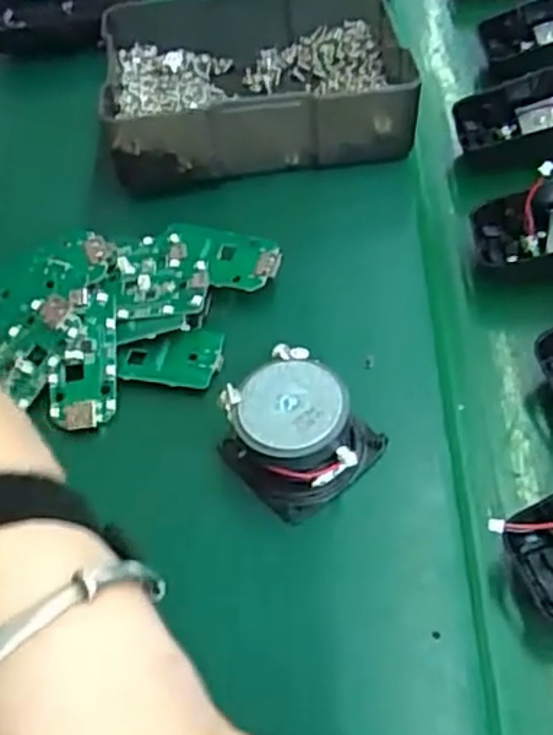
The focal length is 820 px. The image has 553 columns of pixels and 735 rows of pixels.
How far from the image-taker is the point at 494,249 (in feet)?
1.304

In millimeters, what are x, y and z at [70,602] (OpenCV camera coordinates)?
(-52, 59, 205)

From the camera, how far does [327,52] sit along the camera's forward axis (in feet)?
1.592

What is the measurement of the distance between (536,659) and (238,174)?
0.897 ft

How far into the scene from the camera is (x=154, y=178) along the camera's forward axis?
42.8 cm

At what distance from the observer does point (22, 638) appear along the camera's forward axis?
199mm

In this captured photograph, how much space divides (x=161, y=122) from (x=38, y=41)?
181mm

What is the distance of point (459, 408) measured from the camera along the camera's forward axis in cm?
35.2

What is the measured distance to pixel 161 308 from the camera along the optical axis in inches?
14.60

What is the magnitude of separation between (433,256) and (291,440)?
0.495 feet

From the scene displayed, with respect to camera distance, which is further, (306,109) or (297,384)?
(306,109)

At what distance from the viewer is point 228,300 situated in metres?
0.392

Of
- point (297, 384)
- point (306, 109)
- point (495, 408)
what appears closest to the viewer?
point (297, 384)

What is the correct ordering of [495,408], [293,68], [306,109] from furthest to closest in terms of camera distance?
[293,68] > [306,109] > [495,408]

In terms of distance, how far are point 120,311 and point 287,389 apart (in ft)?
0.334

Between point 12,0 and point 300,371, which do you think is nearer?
point 300,371

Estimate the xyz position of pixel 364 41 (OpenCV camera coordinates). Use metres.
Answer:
(0.051, -0.192, 0.480)

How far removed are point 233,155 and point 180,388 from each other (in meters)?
0.139

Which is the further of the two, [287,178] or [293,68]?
[293,68]

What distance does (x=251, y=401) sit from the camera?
31.3cm

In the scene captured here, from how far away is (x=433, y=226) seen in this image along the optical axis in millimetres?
418

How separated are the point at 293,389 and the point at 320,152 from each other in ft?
0.552

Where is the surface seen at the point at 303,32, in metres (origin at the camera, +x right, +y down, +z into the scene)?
(0.016, -0.201, 0.488)
